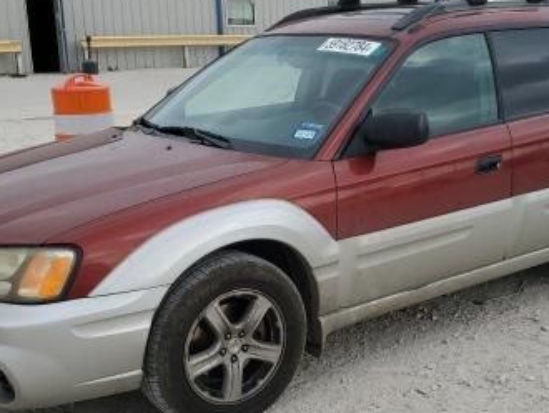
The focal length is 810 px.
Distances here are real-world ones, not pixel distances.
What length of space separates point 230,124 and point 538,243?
1.77m

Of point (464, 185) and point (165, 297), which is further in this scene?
point (464, 185)

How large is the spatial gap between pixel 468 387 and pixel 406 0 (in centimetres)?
230

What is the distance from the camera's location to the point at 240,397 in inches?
128

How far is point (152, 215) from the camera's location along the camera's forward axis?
3033 mm

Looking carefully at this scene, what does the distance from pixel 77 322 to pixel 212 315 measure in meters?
0.53

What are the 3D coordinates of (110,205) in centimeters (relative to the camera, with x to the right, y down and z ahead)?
(-62, 0, 308)

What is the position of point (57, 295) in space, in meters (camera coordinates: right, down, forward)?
(-0.76, 0.31, 2.86)

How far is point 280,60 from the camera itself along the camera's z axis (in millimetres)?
4299

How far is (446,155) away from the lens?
378 cm

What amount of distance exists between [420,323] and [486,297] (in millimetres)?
621

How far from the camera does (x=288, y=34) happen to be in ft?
14.5

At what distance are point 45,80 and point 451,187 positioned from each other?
18.4 m

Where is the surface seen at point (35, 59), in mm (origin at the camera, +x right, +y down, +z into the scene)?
(-7251, -4467, 25249)

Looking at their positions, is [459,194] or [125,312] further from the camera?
[459,194]

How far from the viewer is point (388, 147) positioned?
11.3 ft

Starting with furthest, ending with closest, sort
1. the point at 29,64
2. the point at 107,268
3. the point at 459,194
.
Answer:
the point at 29,64, the point at 459,194, the point at 107,268

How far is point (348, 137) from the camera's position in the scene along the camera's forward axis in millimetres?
3526

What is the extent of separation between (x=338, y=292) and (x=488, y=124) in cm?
123

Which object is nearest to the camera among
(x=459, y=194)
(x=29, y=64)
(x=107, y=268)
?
(x=107, y=268)

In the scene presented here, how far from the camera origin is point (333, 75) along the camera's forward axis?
3867mm

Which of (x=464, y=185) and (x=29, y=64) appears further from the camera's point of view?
(x=29, y=64)

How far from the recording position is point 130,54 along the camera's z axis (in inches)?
936
